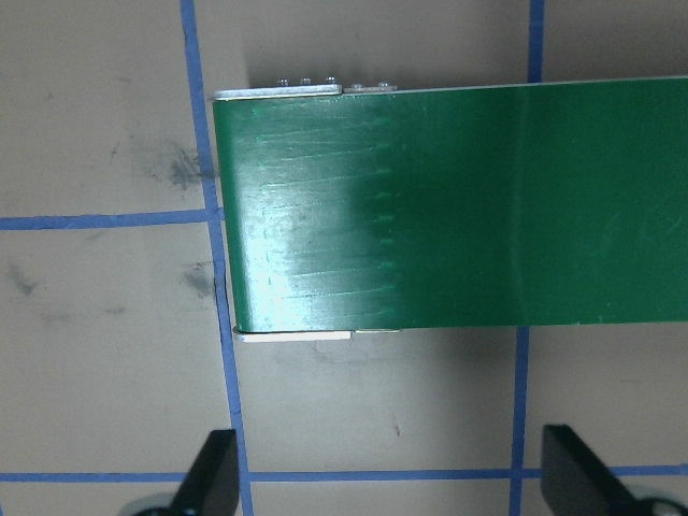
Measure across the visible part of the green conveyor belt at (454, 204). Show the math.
Actual size ≈ 14.9 cm
Opposite edges: (450, 90), (460, 324)
Size in pixels = √((460 - 450)² + (324 - 90)²) = 234 px
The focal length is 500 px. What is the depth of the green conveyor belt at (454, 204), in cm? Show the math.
Depth = focal length · actual size / size in pixels = 500 · 14.9 / 234 = 31.8 cm
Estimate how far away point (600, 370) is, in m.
0.407
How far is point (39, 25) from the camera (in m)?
0.361
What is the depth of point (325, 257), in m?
0.325
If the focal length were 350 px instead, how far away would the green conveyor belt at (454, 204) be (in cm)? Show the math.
Depth = focal length · actual size / size in pixels = 350 · 14.9 / 234 = 22.3 cm
